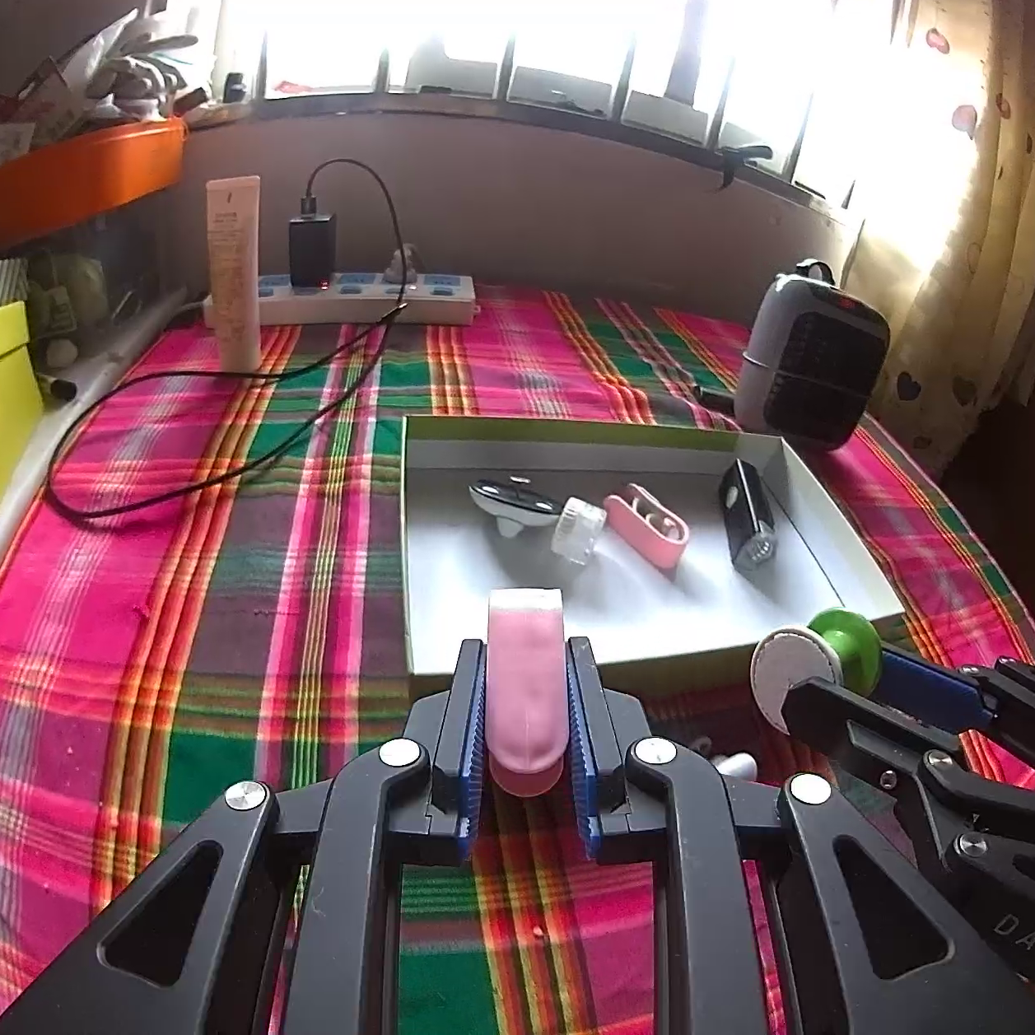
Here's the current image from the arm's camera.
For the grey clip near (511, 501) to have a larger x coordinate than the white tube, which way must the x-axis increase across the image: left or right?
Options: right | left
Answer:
right
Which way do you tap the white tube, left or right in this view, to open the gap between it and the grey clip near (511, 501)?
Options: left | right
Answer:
left
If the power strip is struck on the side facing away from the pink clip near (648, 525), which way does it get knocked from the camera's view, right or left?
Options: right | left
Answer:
right
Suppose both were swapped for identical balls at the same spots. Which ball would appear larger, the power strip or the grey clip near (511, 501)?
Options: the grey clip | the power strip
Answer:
the grey clip
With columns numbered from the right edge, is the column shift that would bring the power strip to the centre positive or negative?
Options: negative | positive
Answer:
negative
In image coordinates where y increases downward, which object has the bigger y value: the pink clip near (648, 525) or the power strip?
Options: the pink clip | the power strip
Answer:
the pink clip
